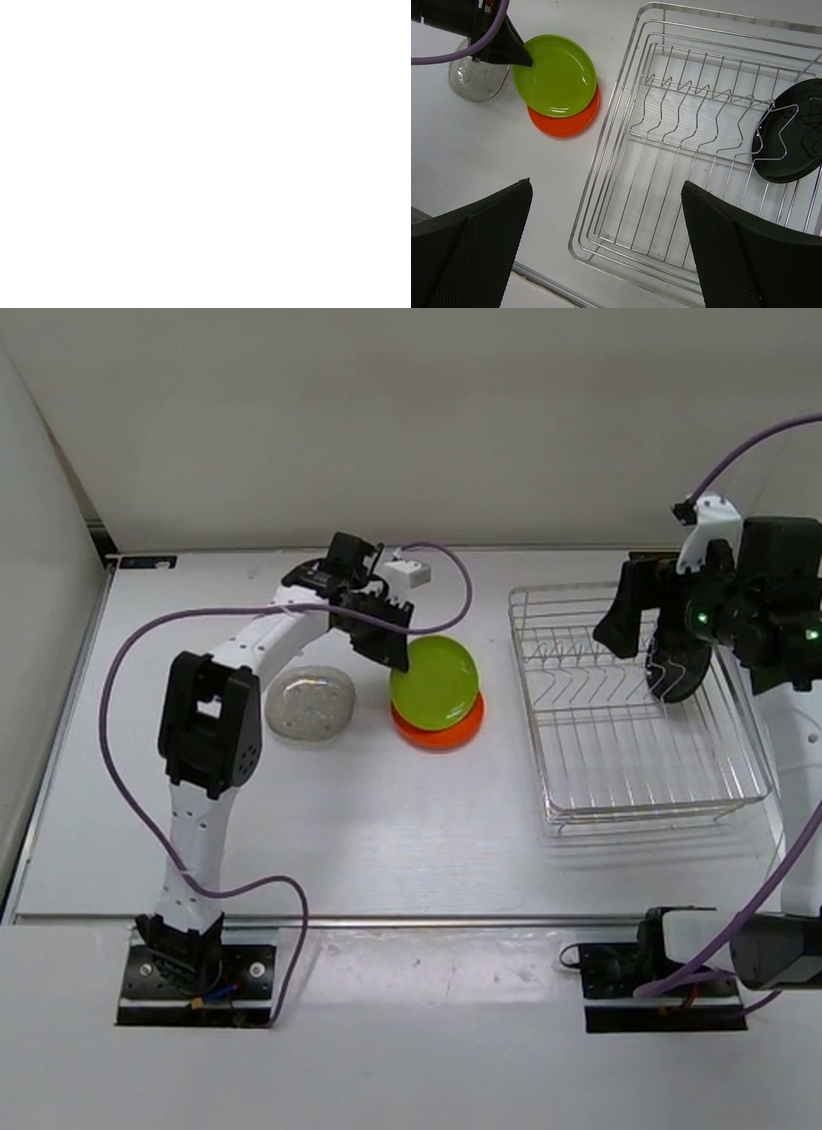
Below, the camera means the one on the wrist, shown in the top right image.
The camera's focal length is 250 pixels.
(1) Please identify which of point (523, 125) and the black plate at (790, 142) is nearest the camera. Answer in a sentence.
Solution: Between point (523, 125) and the black plate at (790, 142), the one closer to the camera is the black plate at (790, 142).
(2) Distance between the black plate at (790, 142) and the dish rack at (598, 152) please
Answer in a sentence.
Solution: The direct distance between the black plate at (790, 142) and the dish rack at (598, 152) works out to 31 cm.
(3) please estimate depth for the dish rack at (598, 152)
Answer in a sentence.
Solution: The dish rack at (598, 152) appears at a camera distance of 49 cm.
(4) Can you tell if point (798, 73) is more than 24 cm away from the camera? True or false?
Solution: true
